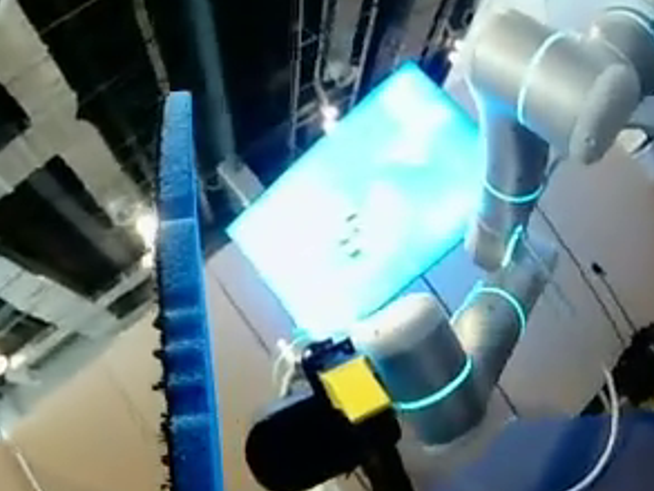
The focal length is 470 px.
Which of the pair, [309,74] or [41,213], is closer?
[41,213]

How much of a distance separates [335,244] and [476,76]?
1.344 m

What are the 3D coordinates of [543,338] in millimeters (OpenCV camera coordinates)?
(1122, 416, 2201)

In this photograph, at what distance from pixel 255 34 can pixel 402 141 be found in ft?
13.113

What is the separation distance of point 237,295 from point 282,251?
0.583m

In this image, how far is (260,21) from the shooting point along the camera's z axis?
489.4 cm

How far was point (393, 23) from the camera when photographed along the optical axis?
236.21 inches

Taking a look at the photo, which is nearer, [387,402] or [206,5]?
[387,402]

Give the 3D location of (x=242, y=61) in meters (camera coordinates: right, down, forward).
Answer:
(-0.895, -2.200, 5.241)

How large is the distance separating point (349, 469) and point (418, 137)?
156.3 centimetres

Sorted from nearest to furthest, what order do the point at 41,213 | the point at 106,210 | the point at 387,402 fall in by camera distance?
the point at 387,402, the point at 41,213, the point at 106,210

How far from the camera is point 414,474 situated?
81.77 inches

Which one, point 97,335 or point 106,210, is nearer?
point 106,210

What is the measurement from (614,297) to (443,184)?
135.4 cm

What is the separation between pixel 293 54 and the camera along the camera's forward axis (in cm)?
561.0

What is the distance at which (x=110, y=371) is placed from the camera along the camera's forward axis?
7.449 feet

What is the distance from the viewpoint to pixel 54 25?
3503 mm

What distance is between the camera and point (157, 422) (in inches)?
86.83

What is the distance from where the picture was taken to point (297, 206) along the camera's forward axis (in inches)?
72.61

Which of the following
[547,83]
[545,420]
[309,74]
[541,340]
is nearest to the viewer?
[547,83]

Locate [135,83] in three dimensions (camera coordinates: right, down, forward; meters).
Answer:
(-1.952, -1.813, 4.587)

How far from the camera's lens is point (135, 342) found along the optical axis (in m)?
2.297

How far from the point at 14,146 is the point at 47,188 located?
3.106 feet
